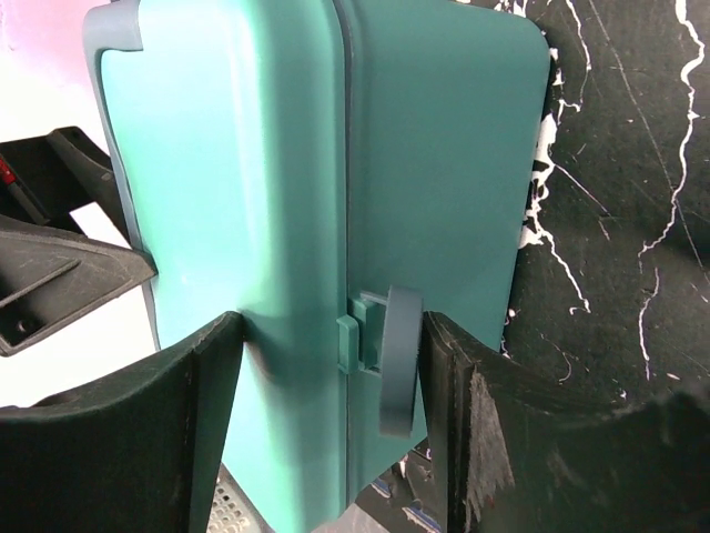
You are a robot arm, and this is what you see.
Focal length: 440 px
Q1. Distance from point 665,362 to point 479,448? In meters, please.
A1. 0.154 m

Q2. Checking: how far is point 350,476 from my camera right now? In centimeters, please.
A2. 18.4 cm

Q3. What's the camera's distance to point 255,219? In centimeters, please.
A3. 12.1 cm

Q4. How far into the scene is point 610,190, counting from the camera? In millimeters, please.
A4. 190 mm

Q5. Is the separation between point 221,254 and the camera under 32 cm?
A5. yes

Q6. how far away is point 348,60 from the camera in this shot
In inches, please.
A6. 4.6 in

